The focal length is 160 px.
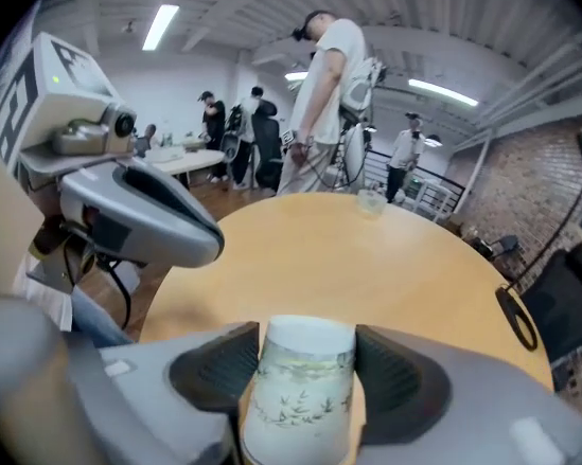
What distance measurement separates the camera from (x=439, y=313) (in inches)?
7.83

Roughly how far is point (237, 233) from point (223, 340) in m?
0.294

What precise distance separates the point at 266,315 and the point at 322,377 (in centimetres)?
14.8

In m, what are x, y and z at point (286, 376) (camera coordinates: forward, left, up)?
(0.060, 0.004, -0.070)

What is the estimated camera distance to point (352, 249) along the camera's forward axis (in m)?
0.337

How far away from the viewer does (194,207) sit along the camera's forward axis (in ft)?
0.367

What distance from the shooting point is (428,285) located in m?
0.257

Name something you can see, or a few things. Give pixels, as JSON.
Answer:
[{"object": "white paper cup", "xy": [300, 400]}]

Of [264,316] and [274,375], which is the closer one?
[274,375]

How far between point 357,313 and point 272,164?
4.973 ft

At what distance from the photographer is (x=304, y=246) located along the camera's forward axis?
0.329m

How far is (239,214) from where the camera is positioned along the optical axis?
406 mm

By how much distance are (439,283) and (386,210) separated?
395 mm

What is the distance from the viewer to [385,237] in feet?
1.312

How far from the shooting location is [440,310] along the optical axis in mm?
202

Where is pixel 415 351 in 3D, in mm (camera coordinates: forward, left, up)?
(42, -48, -46)

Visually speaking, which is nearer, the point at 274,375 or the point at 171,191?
the point at 274,375

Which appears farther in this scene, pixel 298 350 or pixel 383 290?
pixel 383 290
